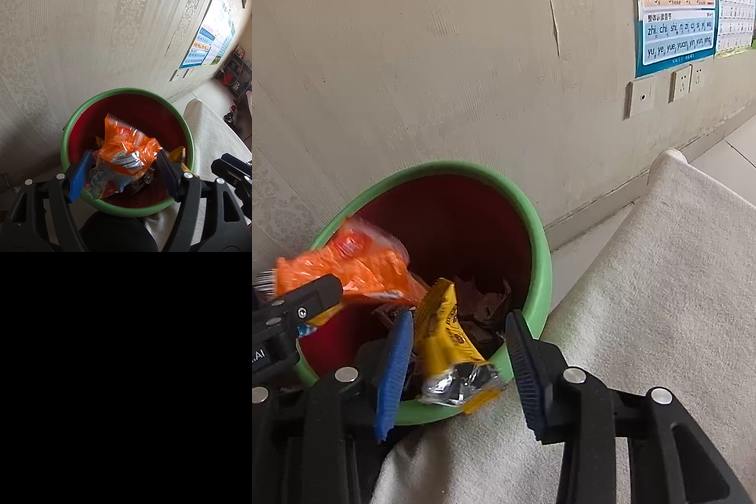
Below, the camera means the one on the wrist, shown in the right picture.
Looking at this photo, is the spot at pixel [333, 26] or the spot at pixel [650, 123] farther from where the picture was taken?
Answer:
the spot at pixel [650, 123]
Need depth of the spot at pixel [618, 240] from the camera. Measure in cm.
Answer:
24.6 cm
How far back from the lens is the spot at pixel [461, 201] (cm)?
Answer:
30.2 cm
